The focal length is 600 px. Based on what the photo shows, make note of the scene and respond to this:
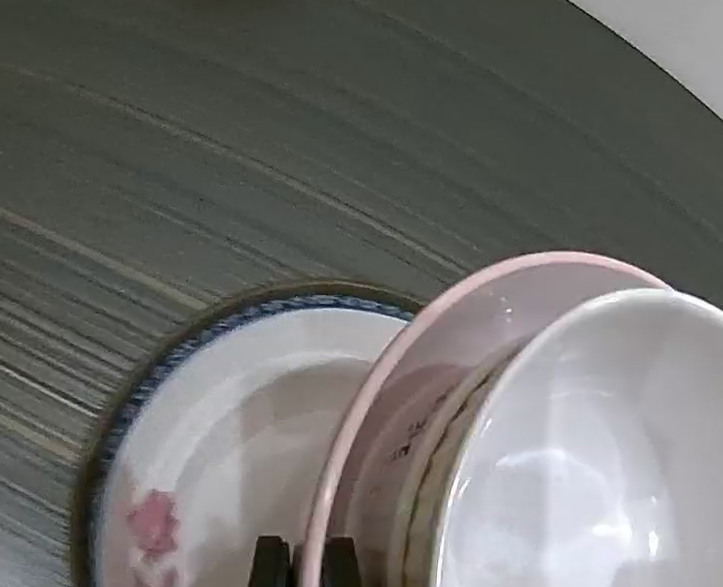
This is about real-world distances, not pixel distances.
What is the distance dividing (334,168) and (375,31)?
106 millimetres

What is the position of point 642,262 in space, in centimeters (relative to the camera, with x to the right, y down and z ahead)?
(16.0, -2.2, 32.1)

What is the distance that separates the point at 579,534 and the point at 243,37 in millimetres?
268

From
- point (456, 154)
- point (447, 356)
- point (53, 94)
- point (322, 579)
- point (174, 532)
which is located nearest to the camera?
point (322, 579)

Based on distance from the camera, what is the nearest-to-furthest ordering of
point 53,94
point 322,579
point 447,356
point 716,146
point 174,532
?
1. point 322,579
2. point 447,356
3. point 174,532
4. point 53,94
5. point 716,146

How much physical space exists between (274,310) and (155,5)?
0.184m

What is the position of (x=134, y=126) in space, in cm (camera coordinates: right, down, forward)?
(-9.7, -7.6, 24.8)

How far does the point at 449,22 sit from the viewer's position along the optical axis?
348 millimetres

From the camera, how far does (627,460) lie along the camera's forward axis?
0.147 metres

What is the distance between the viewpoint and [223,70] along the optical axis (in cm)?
27.5

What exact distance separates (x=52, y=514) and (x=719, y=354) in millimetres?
207

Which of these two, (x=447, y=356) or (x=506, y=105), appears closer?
(x=447, y=356)

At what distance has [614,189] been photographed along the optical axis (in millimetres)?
337

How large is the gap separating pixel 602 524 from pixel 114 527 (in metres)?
0.152

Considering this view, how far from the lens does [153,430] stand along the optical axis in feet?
0.616

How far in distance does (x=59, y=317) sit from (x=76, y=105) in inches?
4.06

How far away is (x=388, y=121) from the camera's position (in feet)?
0.966

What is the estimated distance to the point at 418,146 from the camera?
11.59 inches

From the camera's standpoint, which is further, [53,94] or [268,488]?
[53,94]

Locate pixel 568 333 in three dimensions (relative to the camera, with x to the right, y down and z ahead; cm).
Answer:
(4.1, 0.7, 11.6)

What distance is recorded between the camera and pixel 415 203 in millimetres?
279

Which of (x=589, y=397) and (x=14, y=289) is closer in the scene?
(x=589, y=397)

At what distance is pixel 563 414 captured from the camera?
14.3 centimetres
